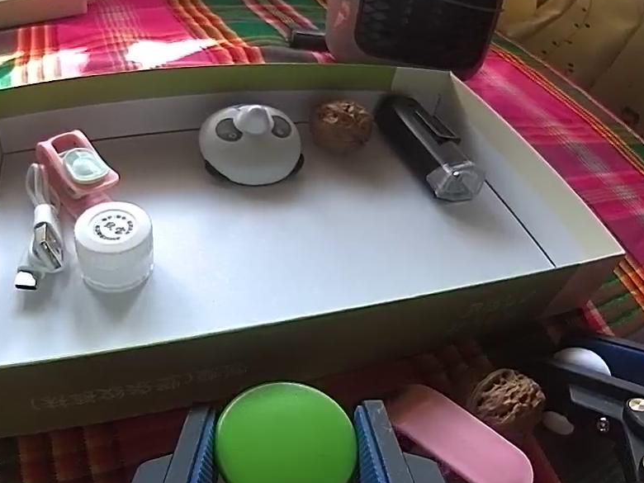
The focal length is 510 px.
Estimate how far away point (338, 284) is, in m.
0.187
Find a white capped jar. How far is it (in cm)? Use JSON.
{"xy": [112, 244], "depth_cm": 15.6}
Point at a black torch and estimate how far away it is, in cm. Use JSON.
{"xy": [429, 146], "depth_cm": 22.8}
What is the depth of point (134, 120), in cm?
22.1
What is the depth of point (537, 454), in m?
0.153
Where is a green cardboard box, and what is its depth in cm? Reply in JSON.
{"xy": [201, 376], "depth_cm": 13.2}
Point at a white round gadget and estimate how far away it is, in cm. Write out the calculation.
Position in the image: (248, 142)
Endpoints: (199, 145), (301, 145)
Size in pixels = 301 - 199 = 102 px
Physical size ≈ 4.4 cm
Depth = focal length · physical size / size in pixels = 510 · 4.4 / 102 = 22.0 cm
